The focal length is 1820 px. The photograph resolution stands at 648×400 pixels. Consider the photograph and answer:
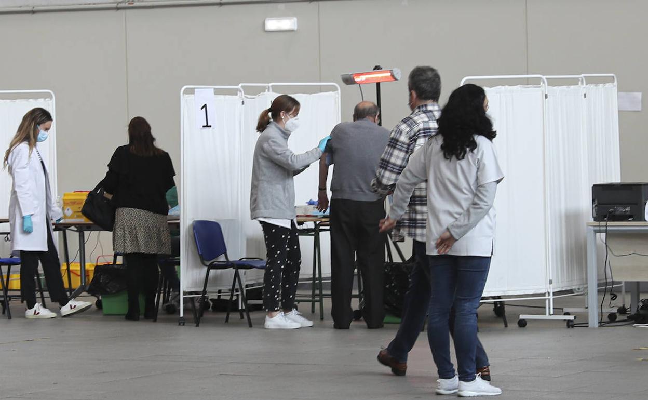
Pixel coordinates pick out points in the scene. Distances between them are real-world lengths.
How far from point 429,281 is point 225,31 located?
37.3ft

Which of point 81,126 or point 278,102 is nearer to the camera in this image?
point 278,102

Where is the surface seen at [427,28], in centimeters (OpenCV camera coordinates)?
(105, -174, 1852)

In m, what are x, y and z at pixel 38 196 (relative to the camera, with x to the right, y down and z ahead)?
(-2.25, -0.03, 14.30)

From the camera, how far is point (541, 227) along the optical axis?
40.7ft

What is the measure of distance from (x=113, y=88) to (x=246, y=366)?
10.7 meters

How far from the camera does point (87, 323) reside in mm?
13647

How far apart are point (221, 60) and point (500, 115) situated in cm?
749

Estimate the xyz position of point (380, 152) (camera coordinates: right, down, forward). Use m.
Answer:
(0.39, -0.32, 12.48)

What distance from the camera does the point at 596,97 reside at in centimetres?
1308

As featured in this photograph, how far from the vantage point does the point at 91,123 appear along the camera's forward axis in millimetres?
19815

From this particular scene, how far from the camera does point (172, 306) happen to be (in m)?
14.9

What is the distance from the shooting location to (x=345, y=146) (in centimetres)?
1246

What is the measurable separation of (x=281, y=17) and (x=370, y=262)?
708cm

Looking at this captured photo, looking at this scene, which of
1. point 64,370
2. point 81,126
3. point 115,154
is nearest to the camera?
point 64,370

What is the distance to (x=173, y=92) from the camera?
19.5m

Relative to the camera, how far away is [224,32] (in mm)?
19275

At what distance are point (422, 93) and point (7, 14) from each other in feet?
37.9

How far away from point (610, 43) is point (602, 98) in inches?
187

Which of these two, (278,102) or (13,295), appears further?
(13,295)

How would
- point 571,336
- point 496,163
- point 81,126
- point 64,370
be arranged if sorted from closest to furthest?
point 496,163 < point 64,370 < point 571,336 < point 81,126

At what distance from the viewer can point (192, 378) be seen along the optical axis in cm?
869

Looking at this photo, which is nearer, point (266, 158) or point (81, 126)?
point (266, 158)
